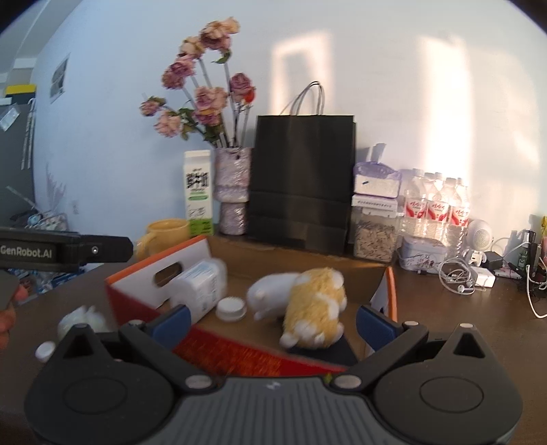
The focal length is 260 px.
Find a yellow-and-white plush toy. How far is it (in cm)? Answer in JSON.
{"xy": [318, 299], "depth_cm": 24.5}
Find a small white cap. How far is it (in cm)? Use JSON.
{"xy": [230, 308], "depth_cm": 33.9}
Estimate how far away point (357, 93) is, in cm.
56.6
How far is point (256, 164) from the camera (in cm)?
62.8
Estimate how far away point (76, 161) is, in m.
1.156
